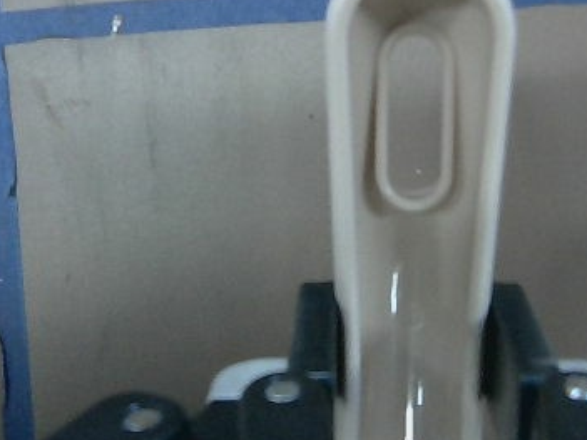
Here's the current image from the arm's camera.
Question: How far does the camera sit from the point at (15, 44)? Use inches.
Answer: 9.4 in

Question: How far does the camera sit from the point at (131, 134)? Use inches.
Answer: 9.3 in

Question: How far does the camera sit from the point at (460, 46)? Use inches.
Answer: 5.5 in

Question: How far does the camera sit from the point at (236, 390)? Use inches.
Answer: 4.8 in

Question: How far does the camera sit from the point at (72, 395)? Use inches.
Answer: 9.7 in

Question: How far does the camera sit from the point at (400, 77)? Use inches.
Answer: 8.6 in

